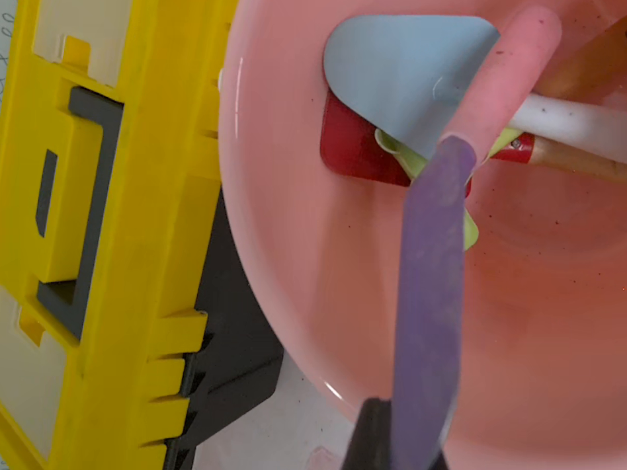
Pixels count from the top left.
distance camera to point (79, 210):
11.4 inches.
nearest to cam (point (58, 75)|the pale-blue trowel seen at (397, 71)):
The pale-blue trowel seen at (397, 71).
point-to-point distance the pale-blue trowel seen at (397, 71)–point (38, 129):
8.8 inches.
point (381, 308) depth:
7.7 inches.
depth of point (423, 188):
4.5 inches.
measured depth of point (157, 251):
10.6 inches.
estimated depth of point (24, 73):
12.0 inches.
point (38, 129) depth from viewpoint:
11.8 inches.
